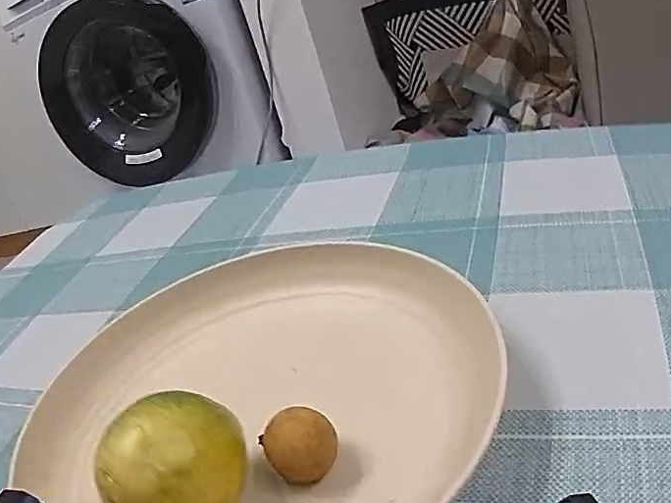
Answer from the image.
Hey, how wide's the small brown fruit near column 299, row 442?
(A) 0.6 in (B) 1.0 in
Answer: B
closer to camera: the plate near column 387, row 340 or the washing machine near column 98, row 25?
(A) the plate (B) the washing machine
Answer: A
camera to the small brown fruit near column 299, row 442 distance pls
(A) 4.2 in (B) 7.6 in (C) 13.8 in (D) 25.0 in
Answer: B
